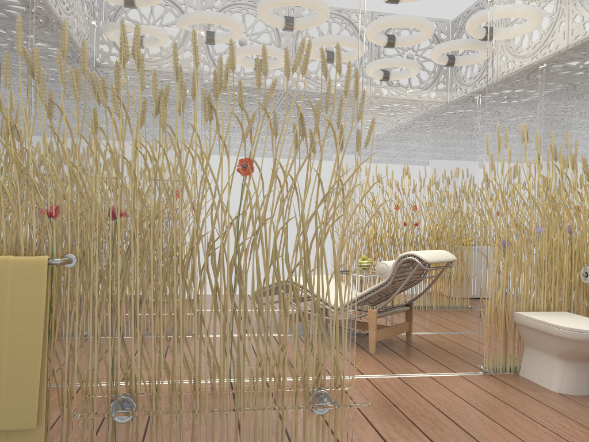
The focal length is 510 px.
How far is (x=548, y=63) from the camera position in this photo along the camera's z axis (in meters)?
3.54

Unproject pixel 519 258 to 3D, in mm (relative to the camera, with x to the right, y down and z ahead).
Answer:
(1548, 255, 3507)

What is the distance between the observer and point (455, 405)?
287 centimetres

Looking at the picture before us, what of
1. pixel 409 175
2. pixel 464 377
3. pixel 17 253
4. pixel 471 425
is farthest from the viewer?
pixel 409 175

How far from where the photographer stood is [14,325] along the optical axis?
1.70m

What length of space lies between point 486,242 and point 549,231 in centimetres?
45

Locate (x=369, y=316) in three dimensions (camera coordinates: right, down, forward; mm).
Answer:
(585, 746, 3974)

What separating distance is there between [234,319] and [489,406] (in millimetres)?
1768

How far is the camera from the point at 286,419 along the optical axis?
195cm

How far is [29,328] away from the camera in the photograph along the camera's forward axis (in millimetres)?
1709

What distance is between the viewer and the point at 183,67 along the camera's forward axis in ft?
6.16

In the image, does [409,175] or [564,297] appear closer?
[564,297]

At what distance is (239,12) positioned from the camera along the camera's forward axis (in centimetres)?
191

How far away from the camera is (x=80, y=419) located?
1819 mm

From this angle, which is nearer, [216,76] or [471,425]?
[216,76]

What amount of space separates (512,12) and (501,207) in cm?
134

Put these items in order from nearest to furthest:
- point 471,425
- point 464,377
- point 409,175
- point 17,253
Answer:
point 17,253 → point 471,425 → point 464,377 → point 409,175

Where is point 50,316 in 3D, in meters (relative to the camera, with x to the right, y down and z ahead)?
(-0.86, 0.34, 1.80)

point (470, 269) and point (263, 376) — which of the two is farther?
point (470, 269)

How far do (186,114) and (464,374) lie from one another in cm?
267

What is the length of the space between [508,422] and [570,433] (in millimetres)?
283

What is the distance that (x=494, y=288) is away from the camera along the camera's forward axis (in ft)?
11.4

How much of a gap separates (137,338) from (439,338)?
11.0 feet
